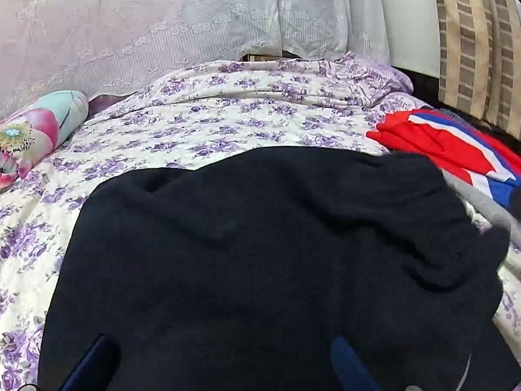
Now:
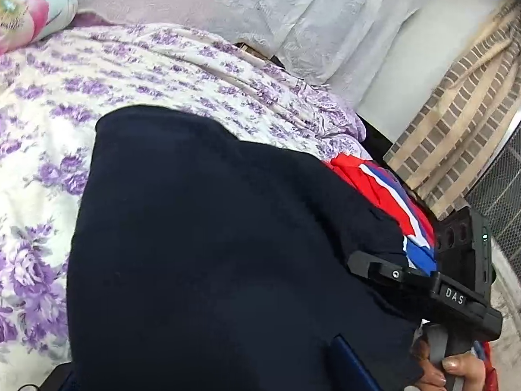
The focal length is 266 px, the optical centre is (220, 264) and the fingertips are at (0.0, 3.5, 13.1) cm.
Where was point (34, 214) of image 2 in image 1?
[49, 301]
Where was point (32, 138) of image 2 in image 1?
[53, 237]
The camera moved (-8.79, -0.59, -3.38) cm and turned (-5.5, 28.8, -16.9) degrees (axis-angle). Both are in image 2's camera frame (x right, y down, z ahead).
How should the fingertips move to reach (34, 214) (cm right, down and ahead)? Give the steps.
Same point in image 1: (49, 301)
Lens distortion: too large to triangulate
Depth by eye ≈ 12.0 cm
Right of the camera ≈ -10.4 cm
Down from the camera ≈ -2.8 cm
From the fingertips = (right, down, depth) − fingertips = (-10.4, -2.8, 12.0) − (0.0, 3.5, 13.1) = (-10.4, -6.3, -1.1) cm
Between the fingers? no
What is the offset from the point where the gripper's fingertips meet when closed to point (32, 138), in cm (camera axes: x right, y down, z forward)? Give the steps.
Same point in image 1: (53, 237)
Lens distortion: significant, but it mostly cancels in the depth
With the camera's turn undone = (53, 237) rotated by (5.5, -28.8, 16.9) degrees = (-229, 67)
Disparity in x = -229 − 32 = -261 px
Pixels from centre = -229 − 220 = -449 px
Depth = (focal length × move right − pixels from centre × move ahead) ÷ disparity = (266 × (-8.79) − (-449) × (-3.38)) ÷ (-261) = (-2338.14 − 1517.62) ÷ (-261) = -3855.76 ÷ (-261) = 14.8 cm
Right of the camera ≈ -14.3 cm
Down from the camera ≈ -9.6 cm
From the fingertips = (right, down, depth) − fingertips = (-14.3, -9.6, 14.8) − (0.0, 3.5, 13.1) = (-14.3, -13.1, 1.7) cm
Between the fingers? no
